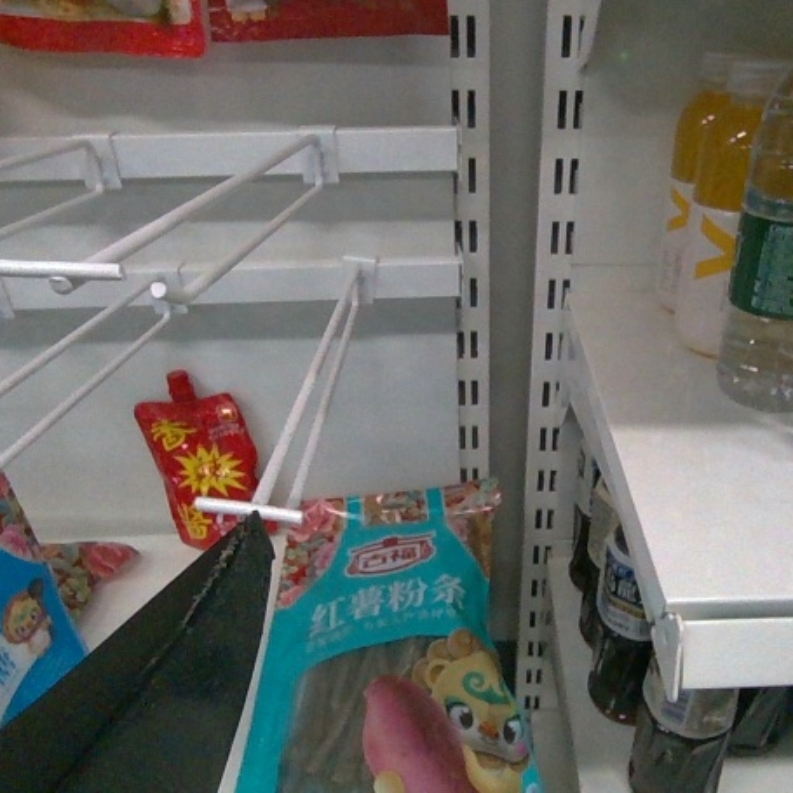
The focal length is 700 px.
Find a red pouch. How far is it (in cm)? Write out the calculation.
Location: (199, 440)
Edge pixels: (159, 471), (250, 437)
Apparent span = sqrt((250 - 159)**2 + (471 - 437)**2) = 97 px
True span ~ 8.7 cm
Depth = focal length * true span / apparent span = 700 * 8.7 / 97 = 62.8 cm
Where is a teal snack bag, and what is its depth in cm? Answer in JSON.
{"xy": [384, 698], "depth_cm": 46.3}
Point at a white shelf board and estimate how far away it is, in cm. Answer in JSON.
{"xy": [732, 518], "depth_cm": 33.2}
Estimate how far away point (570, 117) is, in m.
0.52
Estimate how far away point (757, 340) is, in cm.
40.0
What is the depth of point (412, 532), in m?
0.62
